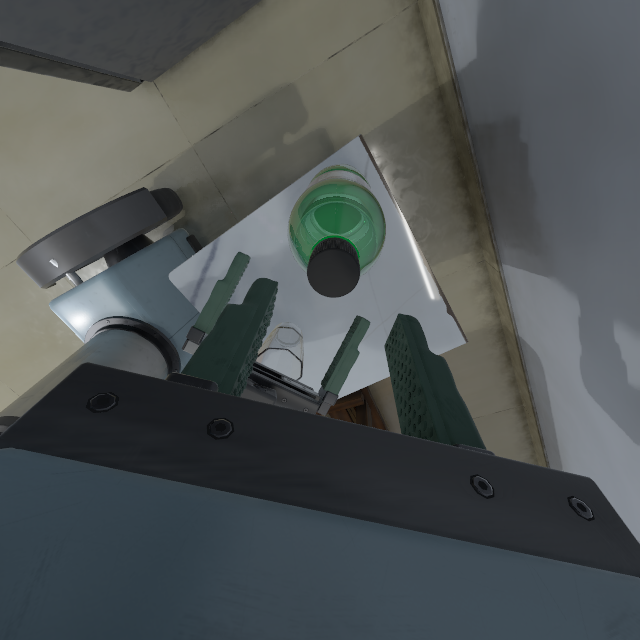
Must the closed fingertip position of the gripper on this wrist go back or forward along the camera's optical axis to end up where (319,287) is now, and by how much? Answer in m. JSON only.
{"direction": "forward", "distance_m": 0.035}

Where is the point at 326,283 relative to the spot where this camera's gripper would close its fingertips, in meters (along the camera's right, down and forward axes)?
(-0.003, -0.019, 0.034)

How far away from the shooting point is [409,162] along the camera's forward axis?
790 mm

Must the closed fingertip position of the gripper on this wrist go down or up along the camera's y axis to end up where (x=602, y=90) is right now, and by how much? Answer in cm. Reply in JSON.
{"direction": "up", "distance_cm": 21.9}

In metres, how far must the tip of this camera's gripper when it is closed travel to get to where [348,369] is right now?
0.15

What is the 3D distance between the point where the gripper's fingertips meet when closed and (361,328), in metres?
0.14

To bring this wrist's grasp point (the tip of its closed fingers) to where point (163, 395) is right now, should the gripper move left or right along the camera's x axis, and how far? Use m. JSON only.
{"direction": "left", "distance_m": 0.036}

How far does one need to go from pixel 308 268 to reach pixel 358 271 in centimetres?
2.8

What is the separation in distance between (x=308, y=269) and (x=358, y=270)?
0.093ft

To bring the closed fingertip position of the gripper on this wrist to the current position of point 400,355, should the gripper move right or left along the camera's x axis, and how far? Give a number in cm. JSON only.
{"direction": "right", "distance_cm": 2.6}

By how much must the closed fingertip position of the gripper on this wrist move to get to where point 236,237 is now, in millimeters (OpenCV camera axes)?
(-127, -117, 312)

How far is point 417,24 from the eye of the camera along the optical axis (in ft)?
2.18

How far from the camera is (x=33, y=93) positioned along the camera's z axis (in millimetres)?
769

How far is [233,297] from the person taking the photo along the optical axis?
1.685 feet

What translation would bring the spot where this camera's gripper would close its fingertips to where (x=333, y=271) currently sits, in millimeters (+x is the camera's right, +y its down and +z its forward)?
(1, -25, 30)

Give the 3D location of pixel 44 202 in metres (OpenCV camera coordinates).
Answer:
(-0.771, -0.329, 0.898)

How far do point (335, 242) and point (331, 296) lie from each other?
0.103ft

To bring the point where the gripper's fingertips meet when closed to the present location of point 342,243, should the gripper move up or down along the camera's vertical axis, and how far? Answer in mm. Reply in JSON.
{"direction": "up", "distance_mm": 42}

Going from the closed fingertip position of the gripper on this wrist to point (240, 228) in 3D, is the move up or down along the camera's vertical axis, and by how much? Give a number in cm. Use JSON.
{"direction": "up", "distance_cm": 12.8}

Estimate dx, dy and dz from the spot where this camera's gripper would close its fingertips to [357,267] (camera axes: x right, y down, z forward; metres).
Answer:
(0.015, -0.027, 0.028)
